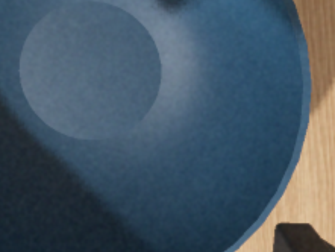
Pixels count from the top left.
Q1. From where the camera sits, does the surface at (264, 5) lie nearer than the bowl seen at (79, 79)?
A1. yes

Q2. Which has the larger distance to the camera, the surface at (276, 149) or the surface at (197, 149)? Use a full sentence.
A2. Of the surface at (276, 149) and the surface at (197, 149), the more remote from the camera is the surface at (197, 149).

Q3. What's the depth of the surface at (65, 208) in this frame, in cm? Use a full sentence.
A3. The distance between the lens and the surface at (65, 208) is 25.2 cm.

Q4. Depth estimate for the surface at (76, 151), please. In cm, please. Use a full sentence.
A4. In camera coordinates, the surface at (76, 151) has a depth of 26.0 cm.

